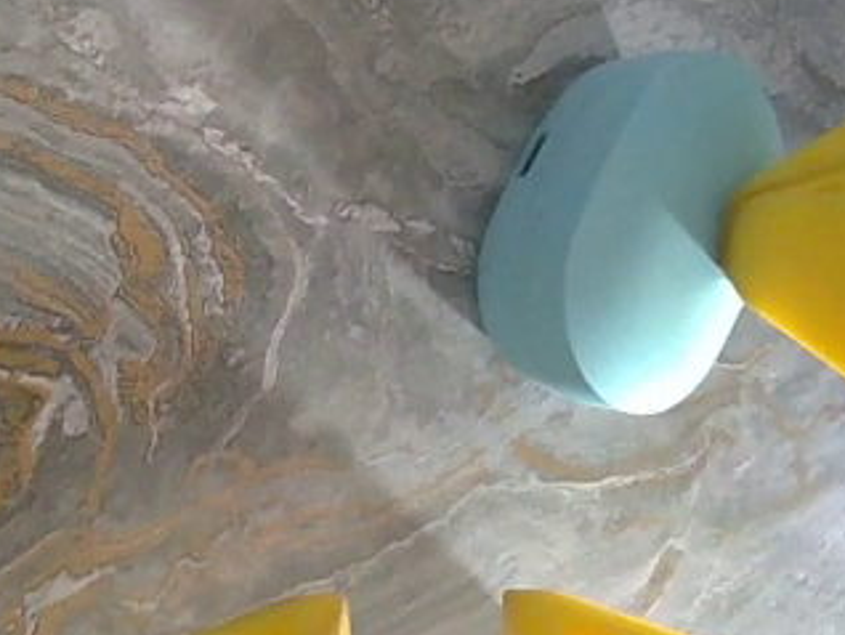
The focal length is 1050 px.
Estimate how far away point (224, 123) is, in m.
0.14
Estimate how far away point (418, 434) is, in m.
0.16
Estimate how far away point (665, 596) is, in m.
0.20
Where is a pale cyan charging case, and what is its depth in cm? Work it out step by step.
Position in the image: (609, 301)
Endpoints: (579, 400), (669, 53)
Span in the image = sqrt((669 - 579)^2 + (400 - 53)^2) = 358 px
Actual span ≈ 5.4 cm
Distance = focal length * actual span / span in the image = 1050 * 5.4 / 358 = 15.8 cm
